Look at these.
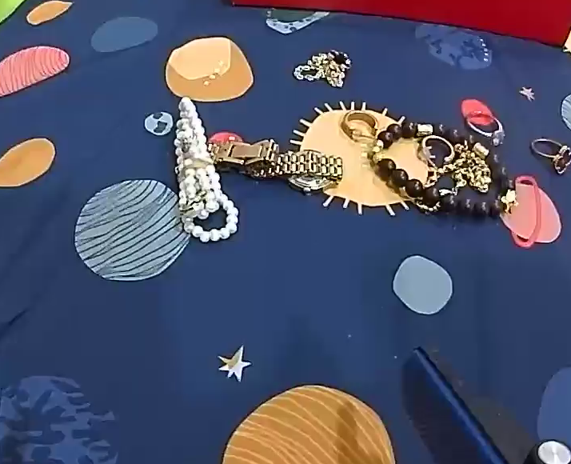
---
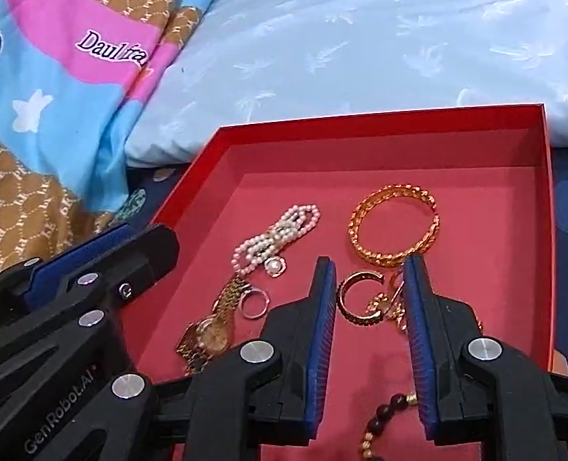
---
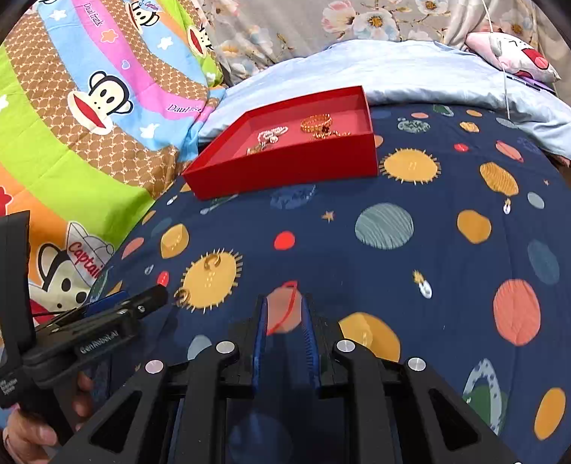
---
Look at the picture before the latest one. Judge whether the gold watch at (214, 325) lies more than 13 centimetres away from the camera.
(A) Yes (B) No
A
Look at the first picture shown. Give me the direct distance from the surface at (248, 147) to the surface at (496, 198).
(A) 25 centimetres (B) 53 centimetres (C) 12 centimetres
C
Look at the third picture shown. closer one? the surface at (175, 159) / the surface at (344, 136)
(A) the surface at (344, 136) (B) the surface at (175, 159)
A
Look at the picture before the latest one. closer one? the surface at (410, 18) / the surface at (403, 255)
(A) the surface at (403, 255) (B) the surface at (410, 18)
A
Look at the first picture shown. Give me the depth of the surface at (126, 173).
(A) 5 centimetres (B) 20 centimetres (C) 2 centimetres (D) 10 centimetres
B
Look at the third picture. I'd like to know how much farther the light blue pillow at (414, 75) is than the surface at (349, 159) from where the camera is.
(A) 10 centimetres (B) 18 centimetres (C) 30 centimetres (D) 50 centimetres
B
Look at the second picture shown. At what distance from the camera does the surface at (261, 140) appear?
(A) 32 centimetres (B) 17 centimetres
A
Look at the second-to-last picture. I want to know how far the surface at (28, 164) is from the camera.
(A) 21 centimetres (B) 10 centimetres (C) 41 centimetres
C
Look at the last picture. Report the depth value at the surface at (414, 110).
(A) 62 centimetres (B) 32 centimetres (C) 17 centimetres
B
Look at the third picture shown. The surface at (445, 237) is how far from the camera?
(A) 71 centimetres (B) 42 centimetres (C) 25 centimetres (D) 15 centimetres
D
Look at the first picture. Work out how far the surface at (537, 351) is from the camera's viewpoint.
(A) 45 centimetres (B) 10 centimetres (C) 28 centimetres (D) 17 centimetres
D
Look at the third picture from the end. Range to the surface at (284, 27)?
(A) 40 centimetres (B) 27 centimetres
B
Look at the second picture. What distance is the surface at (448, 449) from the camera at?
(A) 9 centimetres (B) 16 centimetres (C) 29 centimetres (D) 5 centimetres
B
